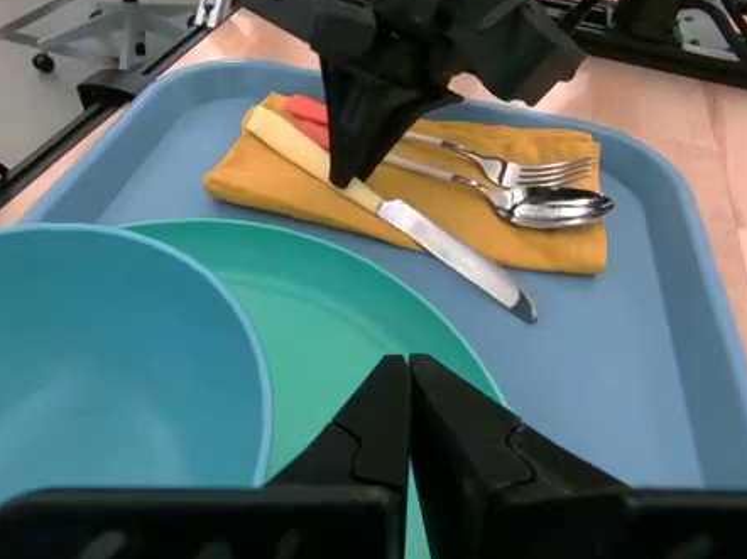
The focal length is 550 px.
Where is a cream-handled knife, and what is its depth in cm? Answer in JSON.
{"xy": [271, 127], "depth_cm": 34.5}
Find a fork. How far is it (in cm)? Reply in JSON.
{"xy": [553, 174], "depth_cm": 34.0}
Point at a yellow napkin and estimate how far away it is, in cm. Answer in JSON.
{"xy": [256, 179], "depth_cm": 32.0}
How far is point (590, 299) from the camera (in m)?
0.296
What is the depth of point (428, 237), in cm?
30.4
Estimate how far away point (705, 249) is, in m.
0.297
